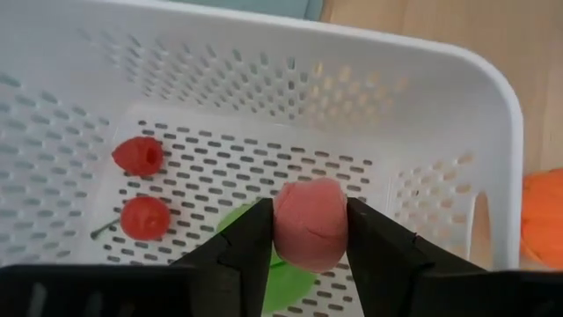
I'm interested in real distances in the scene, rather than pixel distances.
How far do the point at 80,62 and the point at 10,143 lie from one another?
4.6 centimetres

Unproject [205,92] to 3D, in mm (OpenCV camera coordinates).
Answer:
(-42, -37, 153)

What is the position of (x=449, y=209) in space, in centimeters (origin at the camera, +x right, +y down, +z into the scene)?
(6.5, 1.9, 11.1)

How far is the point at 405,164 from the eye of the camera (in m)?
0.15

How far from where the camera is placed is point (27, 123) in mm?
126

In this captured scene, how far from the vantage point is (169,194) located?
0.17m

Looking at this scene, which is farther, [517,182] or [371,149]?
[371,149]

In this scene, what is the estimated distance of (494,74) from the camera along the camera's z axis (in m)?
0.09

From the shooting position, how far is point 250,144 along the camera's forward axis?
171 millimetres

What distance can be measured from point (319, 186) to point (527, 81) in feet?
0.55

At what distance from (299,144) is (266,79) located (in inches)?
2.03

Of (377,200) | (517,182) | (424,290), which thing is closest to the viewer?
(424,290)

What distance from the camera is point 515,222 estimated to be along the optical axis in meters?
0.08

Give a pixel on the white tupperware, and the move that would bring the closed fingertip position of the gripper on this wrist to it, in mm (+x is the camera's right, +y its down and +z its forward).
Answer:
(457, 132), offset (58, -30, 1)

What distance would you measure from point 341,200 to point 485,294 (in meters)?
0.06

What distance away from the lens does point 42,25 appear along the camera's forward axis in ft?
0.37

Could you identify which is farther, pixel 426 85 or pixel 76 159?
pixel 76 159

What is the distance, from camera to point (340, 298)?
154mm
